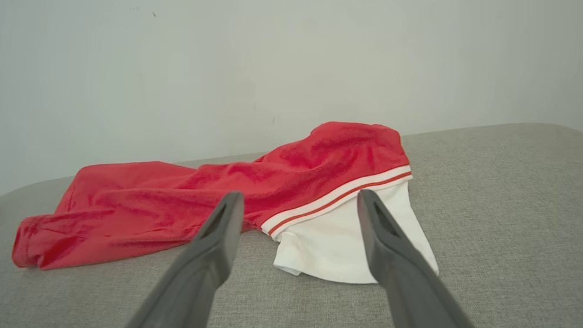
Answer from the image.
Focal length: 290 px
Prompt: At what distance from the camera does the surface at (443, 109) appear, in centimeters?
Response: 59.7 cm.

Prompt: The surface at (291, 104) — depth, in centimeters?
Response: 63.7 cm.

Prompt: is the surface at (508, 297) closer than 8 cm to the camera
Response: No.

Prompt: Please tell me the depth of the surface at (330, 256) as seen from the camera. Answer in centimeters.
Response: 23.1 cm.

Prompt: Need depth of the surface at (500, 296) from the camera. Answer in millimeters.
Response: 180 mm.

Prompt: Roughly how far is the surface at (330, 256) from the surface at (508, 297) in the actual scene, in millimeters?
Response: 129 mm.

